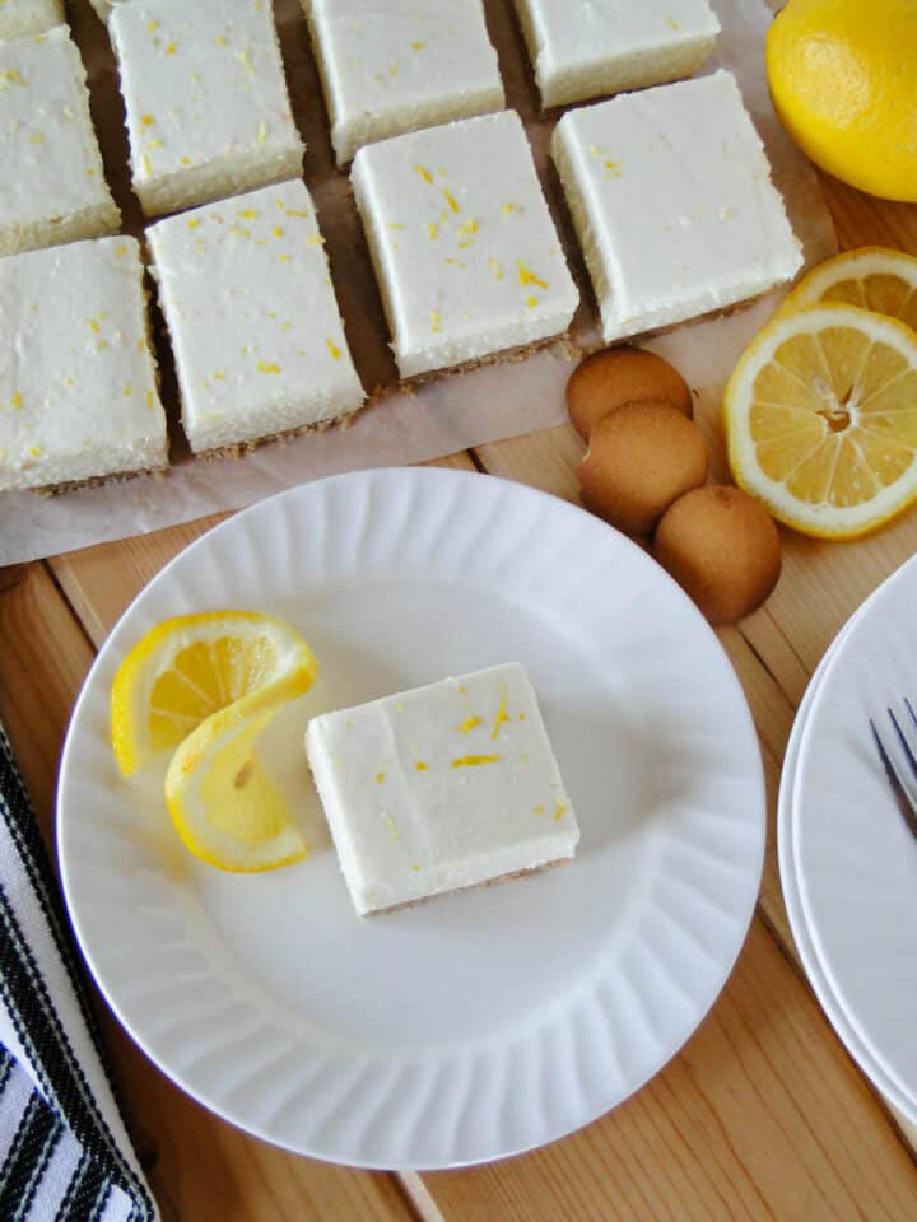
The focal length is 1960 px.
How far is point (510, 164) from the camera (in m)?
0.546
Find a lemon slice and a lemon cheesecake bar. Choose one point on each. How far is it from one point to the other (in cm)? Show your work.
Lemon slice: pixel (203, 677), depth ≈ 50.6 cm
Lemon cheesecake bar: pixel (254, 317), depth ≈ 53.2 cm
Difference across the image ≈ 9.8 cm
Depth difference = 53.2 − 50.6 = 2.6 cm
Straight-line distance = √(difference across the image² + depth difference²) = √(9.8² + 2.6²) = 10.1 cm
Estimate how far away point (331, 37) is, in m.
0.550
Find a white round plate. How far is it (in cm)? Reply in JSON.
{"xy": [455, 962], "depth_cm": 51.2}
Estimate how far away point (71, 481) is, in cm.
54.2
